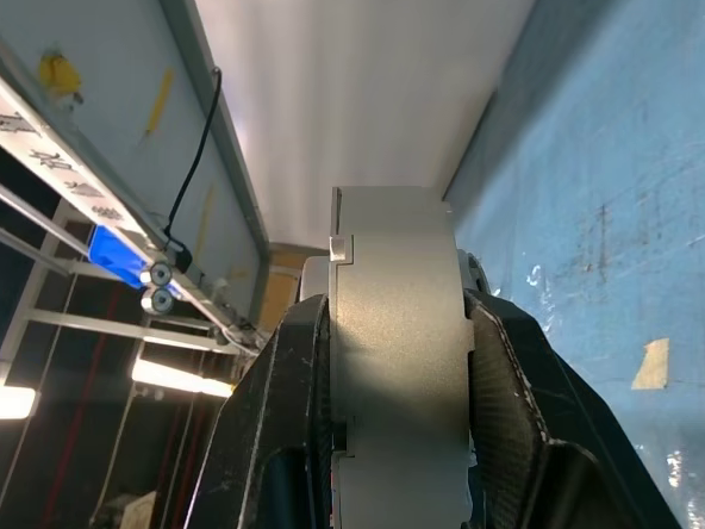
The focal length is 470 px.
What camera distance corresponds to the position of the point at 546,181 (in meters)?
0.455

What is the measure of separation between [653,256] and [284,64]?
2.101ft

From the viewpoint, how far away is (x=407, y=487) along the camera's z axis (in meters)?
0.083

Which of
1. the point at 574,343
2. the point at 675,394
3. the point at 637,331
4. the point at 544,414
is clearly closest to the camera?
the point at 544,414

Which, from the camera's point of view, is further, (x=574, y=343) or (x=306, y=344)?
(x=574, y=343)

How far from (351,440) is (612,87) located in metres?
0.370

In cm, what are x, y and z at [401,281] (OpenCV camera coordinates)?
(0.9, 0.3, 8.9)

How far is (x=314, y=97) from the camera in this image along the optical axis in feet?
2.670

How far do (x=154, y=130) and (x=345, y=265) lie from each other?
53.3 cm

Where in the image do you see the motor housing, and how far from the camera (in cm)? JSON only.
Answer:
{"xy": [398, 336], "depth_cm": 8.4}

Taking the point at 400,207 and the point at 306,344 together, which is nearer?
the point at 306,344

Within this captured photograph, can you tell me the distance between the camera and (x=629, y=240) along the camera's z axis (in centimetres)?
28.8

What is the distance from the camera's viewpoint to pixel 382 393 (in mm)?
82

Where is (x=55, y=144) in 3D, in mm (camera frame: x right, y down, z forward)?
(-226, -91, 348)

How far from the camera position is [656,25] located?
308mm

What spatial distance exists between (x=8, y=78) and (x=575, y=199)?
0.409 m

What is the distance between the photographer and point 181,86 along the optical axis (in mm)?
607

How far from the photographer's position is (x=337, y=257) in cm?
9.2
